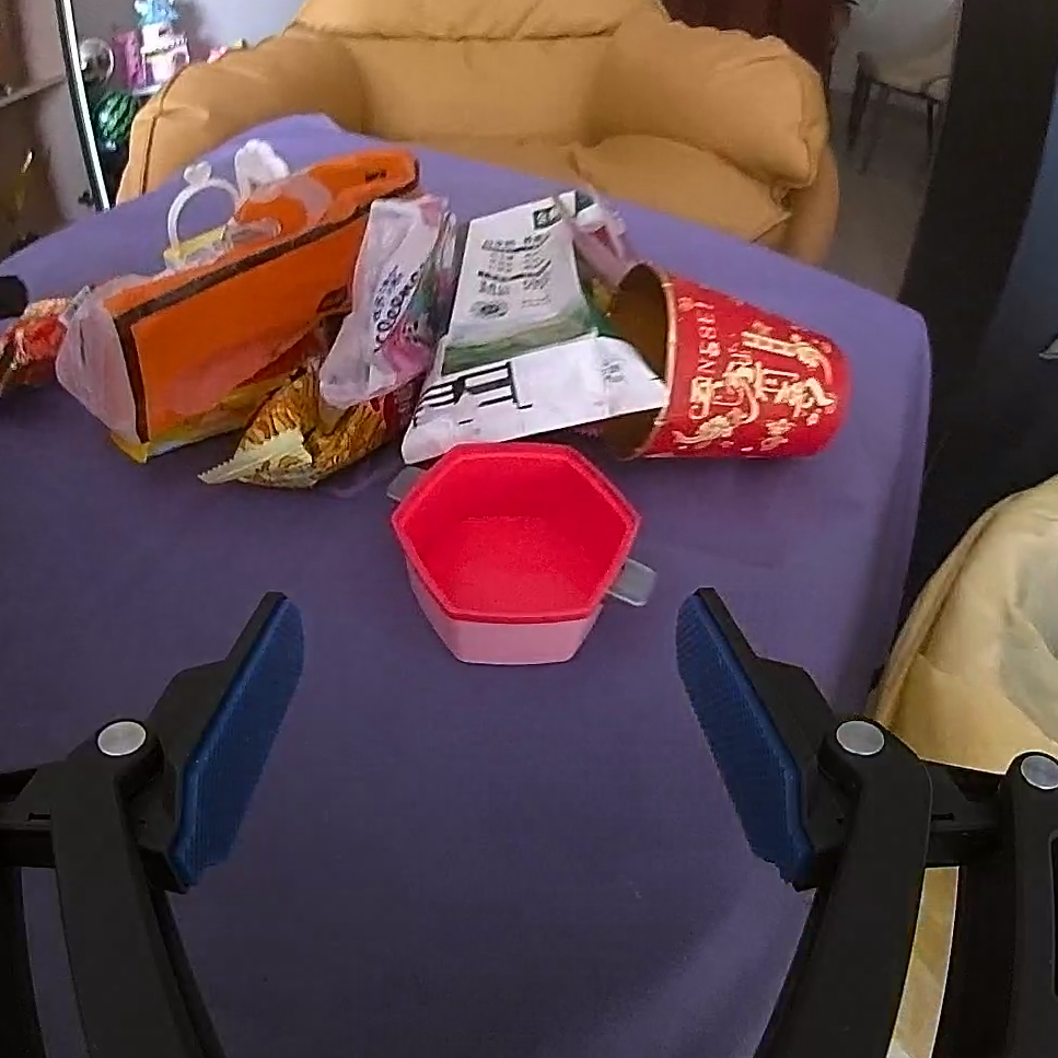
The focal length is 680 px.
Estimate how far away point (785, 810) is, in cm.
6.5
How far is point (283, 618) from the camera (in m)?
0.104
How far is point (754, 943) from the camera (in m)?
0.129
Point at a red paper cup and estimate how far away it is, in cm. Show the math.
Location: (758, 385)
Opposite edges: (723, 456), (732, 298)
Size in the image = sqrt((732 - 723)^2 + (456 - 298)^2) = 158 px
Physical size ≈ 5.6 cm
Depth = focal length * physical size / size in the image = 680 * 5.6 / 158 = 24.1 cm
